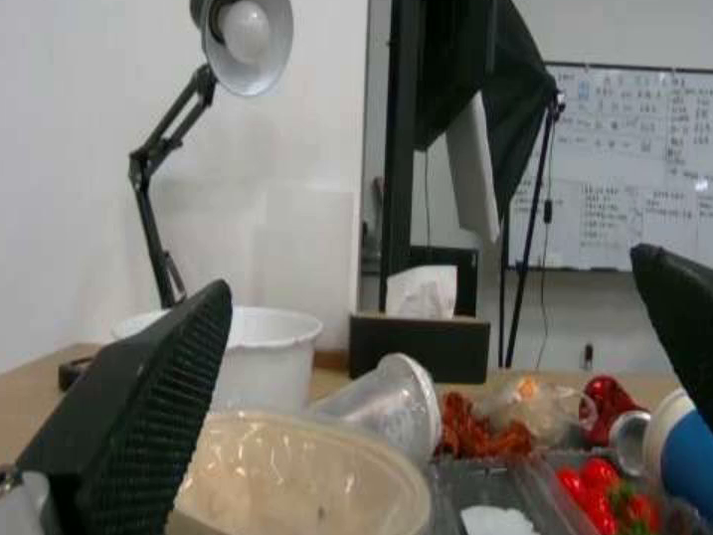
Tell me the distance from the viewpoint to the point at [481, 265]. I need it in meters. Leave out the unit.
2.78

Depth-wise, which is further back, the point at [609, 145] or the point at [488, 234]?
point at [609, 145]

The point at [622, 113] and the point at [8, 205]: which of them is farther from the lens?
point at [622, 113]

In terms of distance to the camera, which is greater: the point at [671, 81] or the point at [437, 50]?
point at [671, 81]

